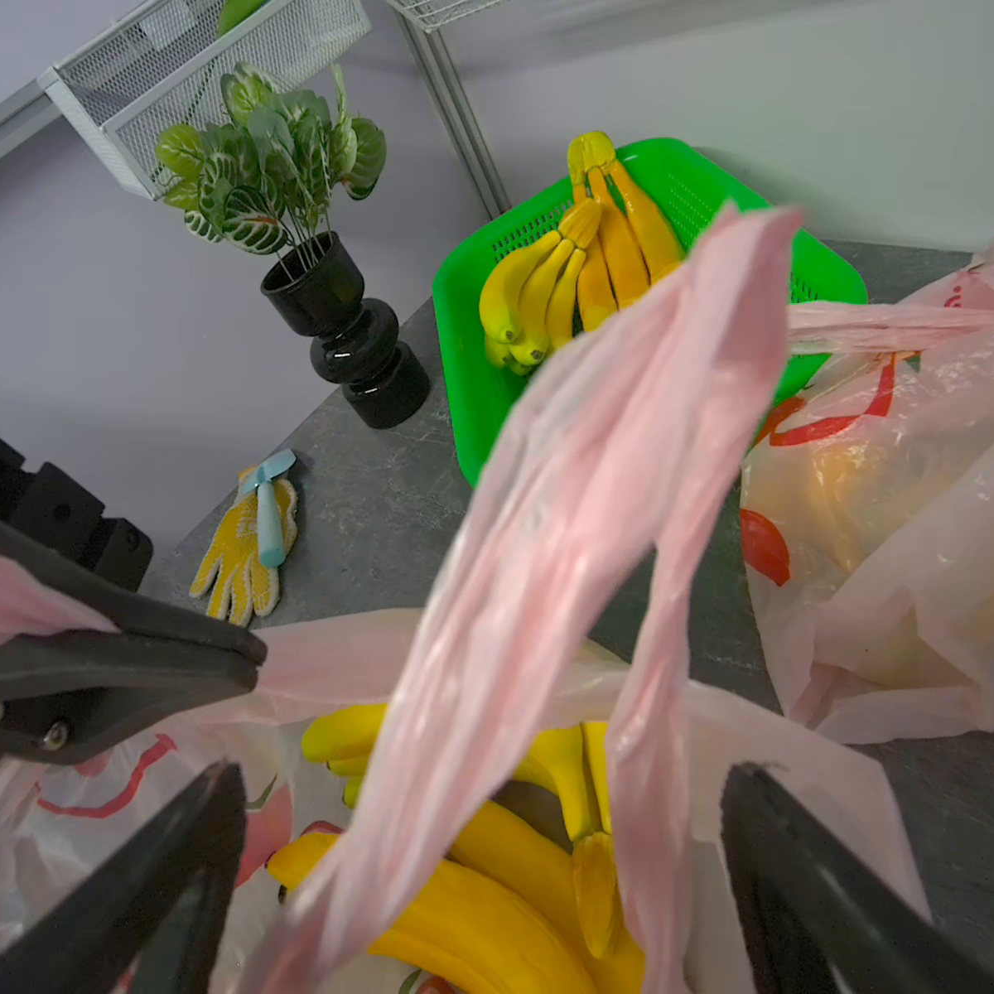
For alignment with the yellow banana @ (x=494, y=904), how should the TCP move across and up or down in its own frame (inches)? right 0.3 / down 7.0
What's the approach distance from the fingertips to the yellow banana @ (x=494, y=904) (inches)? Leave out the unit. 3.2
